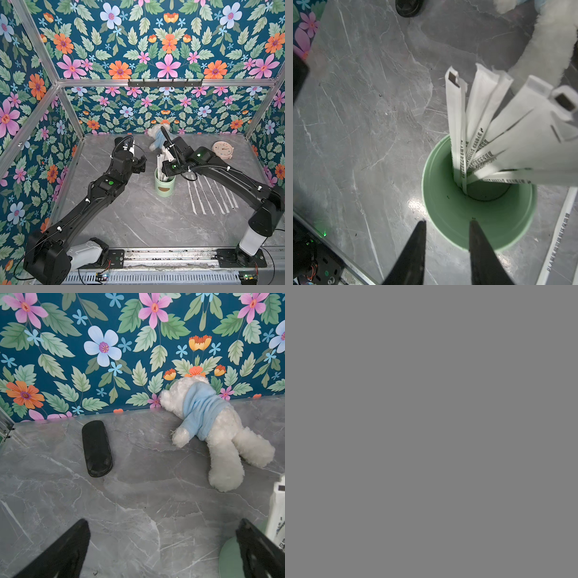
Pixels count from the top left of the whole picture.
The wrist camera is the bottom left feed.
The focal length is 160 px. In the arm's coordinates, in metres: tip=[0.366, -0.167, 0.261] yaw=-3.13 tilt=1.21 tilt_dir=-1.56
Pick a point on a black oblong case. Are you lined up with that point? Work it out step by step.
Black oblong case: pixel (96, 448)
Spot straight below the gripper: (162, 569)
Gap right in the image ~ -0.166 m
Gap up in the image ~ 0.216 m
Image right, in the arm's axes = (cos(yaw), sin(yaw)) = (cos(-3.13), sin(-3.13)) = (-1.000, -0.012)
Image up, in the arm's axes = (-sin(yaw), cos(yaw)) = (0.012, -1.000)
Move = gap right * image right + gap up * image up = -0.166 * (-1.000, -0.012) + 0.216 * (0.012, -1.000) = (0.169, -0.214) m
Target = tip + move = (0.366, -0.167) + (0.169, -0.214) = (0.535, -0.381) m
Length of the move = sqrt(0.169**2 + (-0.214)**2) = 0.273 m
Lined up (within 0.02 m)? 0.273 >= 0.02, so no
